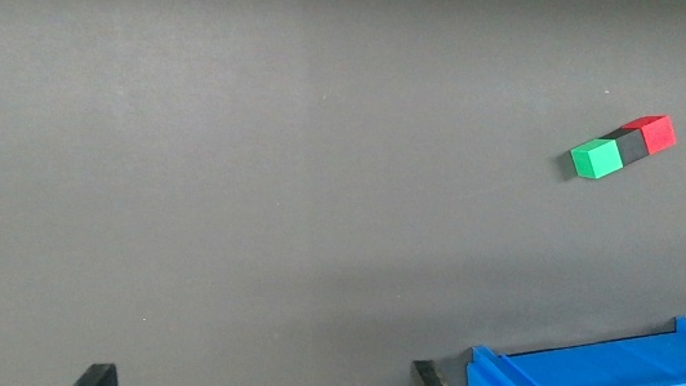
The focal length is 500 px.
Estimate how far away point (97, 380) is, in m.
0.137
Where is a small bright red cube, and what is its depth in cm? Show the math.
Position in the image: (656, 127)
Edge pixels: (643, 117), (659, 151)
Size in pixels = √((659 - 643)² + (151 - 117)²) = 38 px
Physical size ≈ 4.4 cm
Distance from the camera = focal length × physical size / size in pixels = 500 × 4.4 / 38 = 57.9 cm
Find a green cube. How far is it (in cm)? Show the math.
Position in the image: (596, 159)
Edge pixels: (591, 141), (602, 176)
Size in pixels = √((602 - 591)² + (176 - 141)²) = 37 px
Physical size ≈ 4.3 cm
Distance from the camera = focal length × physical size / size in pixels = 500 × 4.3 / 37 = 58.1 cm
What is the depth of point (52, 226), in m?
0.580
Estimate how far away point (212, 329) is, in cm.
60.4
